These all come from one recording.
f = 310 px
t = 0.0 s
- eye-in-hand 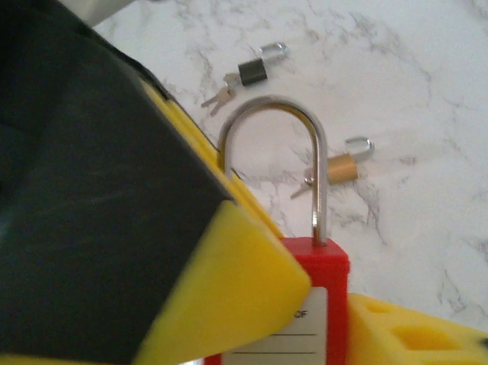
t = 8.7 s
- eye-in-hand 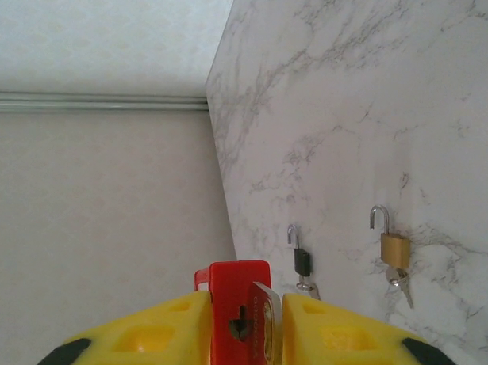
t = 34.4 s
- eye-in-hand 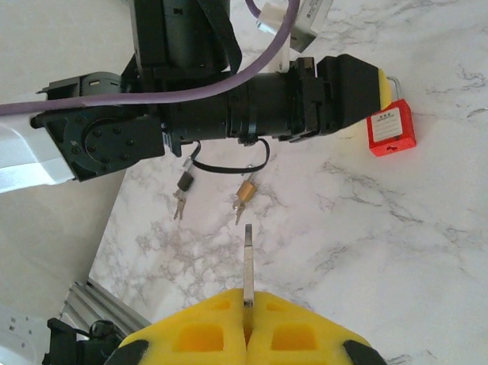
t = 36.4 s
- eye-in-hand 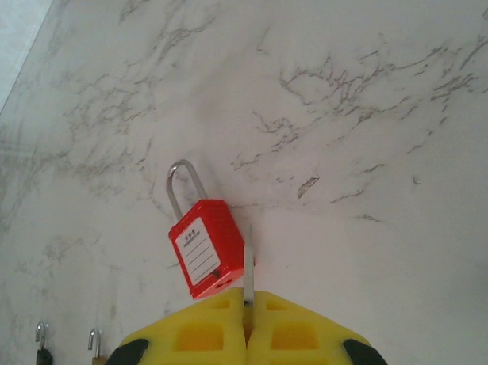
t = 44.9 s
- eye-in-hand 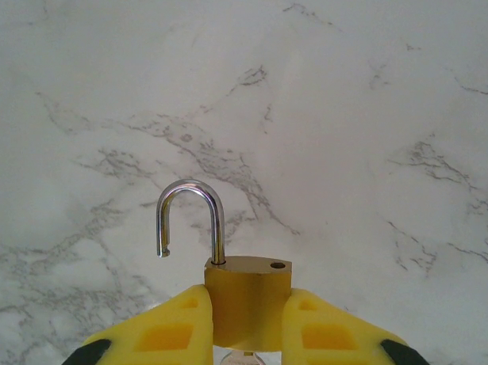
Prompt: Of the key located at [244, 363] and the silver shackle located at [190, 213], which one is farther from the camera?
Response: The silver shackle.

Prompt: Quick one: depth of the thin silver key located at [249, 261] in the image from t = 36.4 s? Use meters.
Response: 0.092m.

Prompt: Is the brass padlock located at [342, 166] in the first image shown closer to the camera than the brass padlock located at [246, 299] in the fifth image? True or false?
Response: False.

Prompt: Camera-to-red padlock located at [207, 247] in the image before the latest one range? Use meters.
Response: 0.170m.

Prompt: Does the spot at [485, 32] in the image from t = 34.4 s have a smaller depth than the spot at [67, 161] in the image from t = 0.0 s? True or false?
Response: False.

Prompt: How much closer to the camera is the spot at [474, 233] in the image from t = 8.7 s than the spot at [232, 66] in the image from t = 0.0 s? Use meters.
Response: 0.170m.

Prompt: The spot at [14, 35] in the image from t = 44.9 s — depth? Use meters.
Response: 0.170m.

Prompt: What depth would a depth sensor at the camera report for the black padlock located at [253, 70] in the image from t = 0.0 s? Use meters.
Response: 0.343m.

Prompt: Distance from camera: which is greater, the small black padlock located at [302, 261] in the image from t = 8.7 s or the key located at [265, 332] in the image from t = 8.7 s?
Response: The small black padlock.

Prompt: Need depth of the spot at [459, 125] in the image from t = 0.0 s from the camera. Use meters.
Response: 0.268m.

